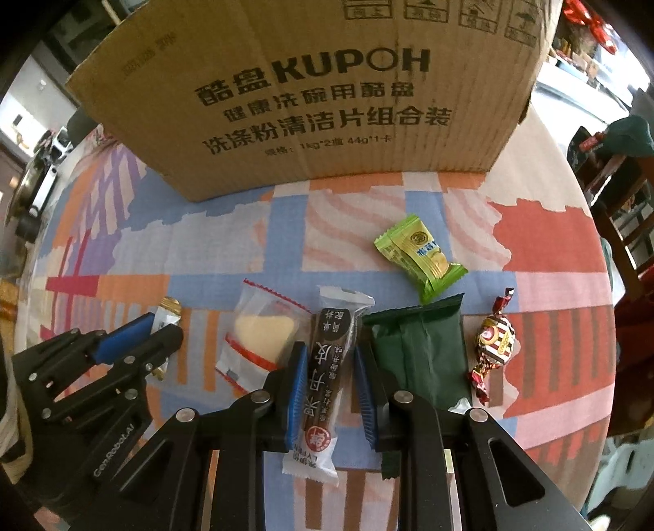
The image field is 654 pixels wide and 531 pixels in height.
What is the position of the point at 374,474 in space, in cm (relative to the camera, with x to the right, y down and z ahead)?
(2.3, 10.4, 10.5)

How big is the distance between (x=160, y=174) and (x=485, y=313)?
21.9 cm

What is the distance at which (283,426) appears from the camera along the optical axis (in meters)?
0.063

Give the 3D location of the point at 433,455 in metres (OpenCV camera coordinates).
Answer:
(0.025, 0.043, 0.047)

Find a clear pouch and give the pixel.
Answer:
[261,331]

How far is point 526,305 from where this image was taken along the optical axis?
0.115m

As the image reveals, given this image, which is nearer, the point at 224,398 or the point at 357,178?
the point at 224,398

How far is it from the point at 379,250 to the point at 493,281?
0.070 m

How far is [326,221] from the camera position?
0.491ft

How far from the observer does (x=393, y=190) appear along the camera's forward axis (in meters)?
0.148

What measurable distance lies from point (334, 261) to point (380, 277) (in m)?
0.027

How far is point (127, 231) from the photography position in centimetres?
18.7

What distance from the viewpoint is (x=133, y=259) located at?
0.571ft

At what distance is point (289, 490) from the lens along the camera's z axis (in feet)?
0.355

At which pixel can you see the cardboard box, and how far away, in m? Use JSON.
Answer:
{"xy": [319, 94], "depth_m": 0.090}

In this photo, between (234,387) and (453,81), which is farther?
(234,387)

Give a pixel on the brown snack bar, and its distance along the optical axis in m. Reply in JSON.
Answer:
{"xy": [327, 367], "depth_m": 0.103}

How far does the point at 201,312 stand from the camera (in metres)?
0.147

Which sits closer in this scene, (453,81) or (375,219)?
(453,81)
